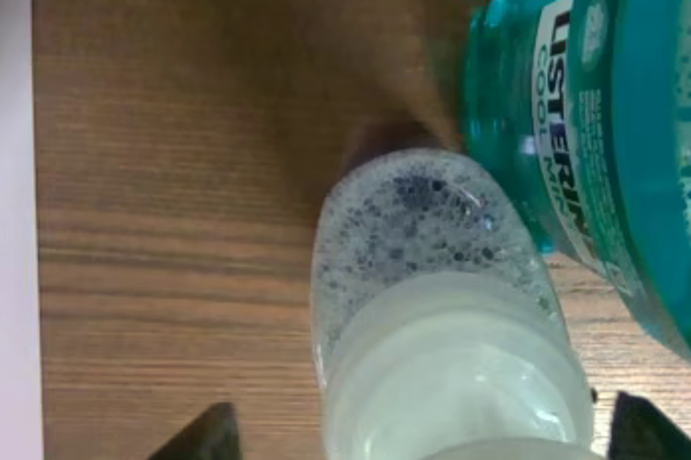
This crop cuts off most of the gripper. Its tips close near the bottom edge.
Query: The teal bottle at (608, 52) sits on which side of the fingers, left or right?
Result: Right, I think.
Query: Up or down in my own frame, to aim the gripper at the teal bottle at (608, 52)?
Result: The gripper should go up.
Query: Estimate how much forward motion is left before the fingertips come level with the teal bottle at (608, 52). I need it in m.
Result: 0.024 meters in the pointing direction.
